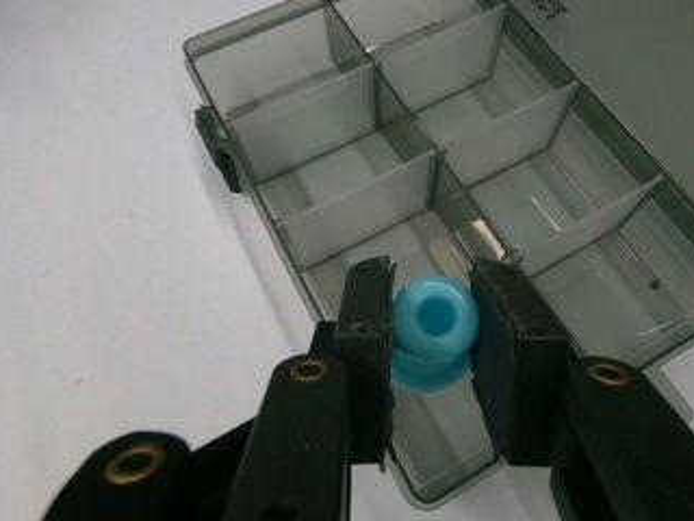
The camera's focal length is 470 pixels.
- depth at pixel column 339, row 237: 0.189 metres.
- pixel column 50, row 400 z distance from camera: 0.192 metres.
- pixel column 170, row 420 depth: 0.183 metres.
- less depth (pixel column 81, row 174 vs pixel column 593, row 183): Pixel column 593, row 183.
